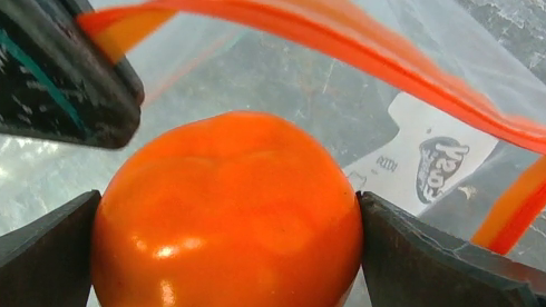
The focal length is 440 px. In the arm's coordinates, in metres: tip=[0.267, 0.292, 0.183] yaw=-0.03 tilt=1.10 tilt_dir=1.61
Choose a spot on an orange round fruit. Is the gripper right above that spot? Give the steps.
Orange round fruit: pixel (227, 241)
Going straight down, the gripper lands at: (227, 197)
Error right in the picture: about 0.005 m
Error up in the picture: about -0.015 m
Picture right, in the arm's axes = (cos(yaw), sin(yaw)) = (cos(-0.03), sin(-0.03)) = (1.000, -0.030)
Picture up, in the arm's axes = (-sin(yaw), cos(yaw)) = (0.030, 1.000)
Move = error right * picture right + error up * picture up = 0.005 * (1.000, -0.030) + (-0.015) * (0.030, 1.000) = (0.005, -0.015) m
Goal = tip + move = (0.267, 0.292) + (0.005, -0.015) = (0.272, 0.277) m
Length of the move = sqrt(0.005^2 + (-0.015)^2) = 0.016 m
Lined up (within 0.02 m)? 0.016 < 0.02, so yes
